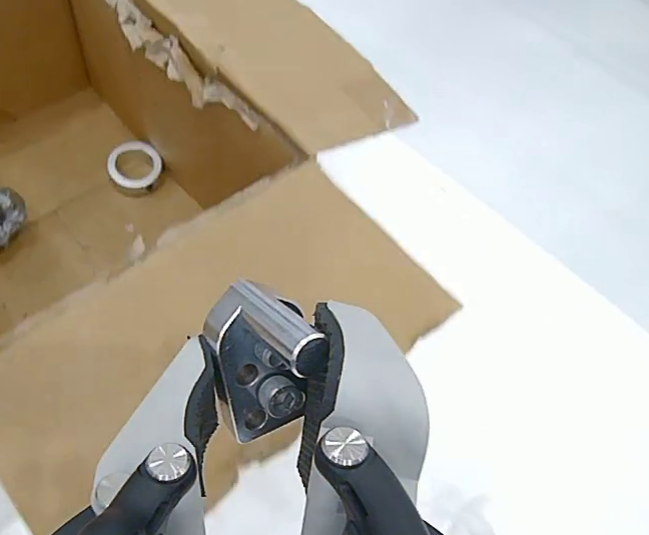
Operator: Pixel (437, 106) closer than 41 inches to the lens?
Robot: no
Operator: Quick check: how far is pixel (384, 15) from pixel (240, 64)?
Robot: approx 62.5 inches
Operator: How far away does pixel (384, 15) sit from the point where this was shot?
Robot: The camera is 68.6 inches from pixel (384, 15).
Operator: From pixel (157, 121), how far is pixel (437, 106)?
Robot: Best guess: 50.1 inches.
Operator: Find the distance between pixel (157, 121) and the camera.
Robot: It's about 17.2 inches away.
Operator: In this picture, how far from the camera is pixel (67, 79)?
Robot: About 19.5 inches from the camera.
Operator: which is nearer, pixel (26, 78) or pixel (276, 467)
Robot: Pixel (276, 467) is closer to the camera.
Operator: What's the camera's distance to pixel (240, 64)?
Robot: 13.5 inches from the camera.
